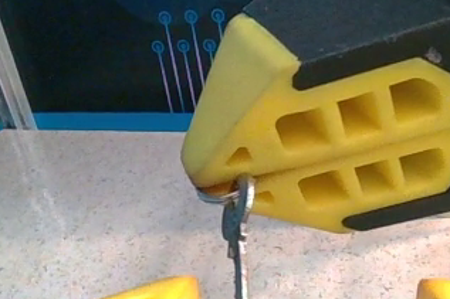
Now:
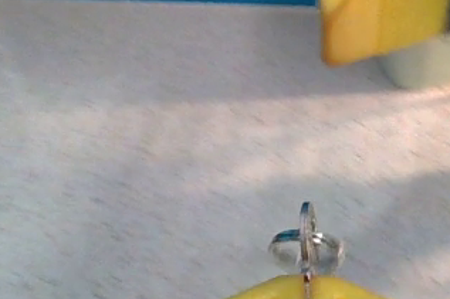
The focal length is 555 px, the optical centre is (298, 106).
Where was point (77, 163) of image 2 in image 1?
[88, 294]
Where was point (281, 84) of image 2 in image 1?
hidden
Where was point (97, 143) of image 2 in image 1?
[111, 273]
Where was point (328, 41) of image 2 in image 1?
moved
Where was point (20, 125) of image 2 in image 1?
[39, 253]
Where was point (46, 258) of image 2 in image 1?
out of view
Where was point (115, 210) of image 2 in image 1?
out of view
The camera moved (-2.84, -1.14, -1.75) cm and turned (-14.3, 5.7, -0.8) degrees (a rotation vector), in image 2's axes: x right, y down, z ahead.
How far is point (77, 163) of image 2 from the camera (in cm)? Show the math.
Same point in image 1: (88, 294)
Lens distortion: small
Without the rotation = (88, 294) rotated by (14.3, -5.7, 0.8) degrees = (33, 150)
Parallax in x = 33 - 77 = -44 px
Pixels from centre = 33 - 298 = -265 px
Depth = (focal length * move right - pixels from centre * move ahead) / parallax = (555 * (-2.84) - (-265) * (-1.75)) / (-44) = (-1576.2 - 463.75) / (-44) = -2039.95 / (-44) = 46.4 cm
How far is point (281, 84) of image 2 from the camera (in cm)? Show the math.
Same point in image 1: hidden, so can't triangulate
Depth by eye ~ 54.1 cm
